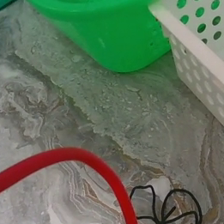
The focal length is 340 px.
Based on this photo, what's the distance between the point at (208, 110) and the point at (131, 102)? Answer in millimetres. Straight line: 67 mm.
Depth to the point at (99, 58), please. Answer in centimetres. About 31.1 cm.
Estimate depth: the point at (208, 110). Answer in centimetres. That's 27.1 cm.
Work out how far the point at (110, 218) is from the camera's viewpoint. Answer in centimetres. That's 23.3 cm.
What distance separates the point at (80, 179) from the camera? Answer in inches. Roughly 10.3 in.
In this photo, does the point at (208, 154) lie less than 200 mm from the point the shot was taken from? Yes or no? no
